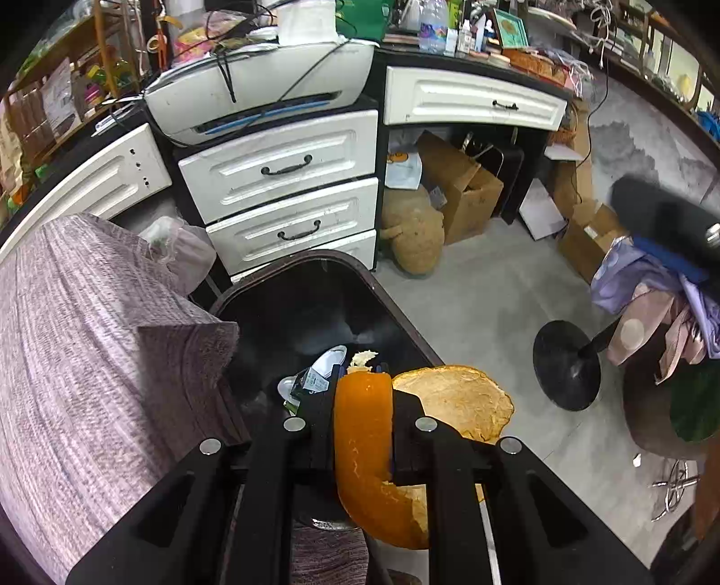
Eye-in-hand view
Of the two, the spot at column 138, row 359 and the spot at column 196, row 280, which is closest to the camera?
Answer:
The spot at column 138, row 359
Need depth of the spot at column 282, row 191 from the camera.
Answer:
Roughly 57 centimetres
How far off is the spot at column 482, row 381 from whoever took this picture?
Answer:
Roughly 13 centimetres
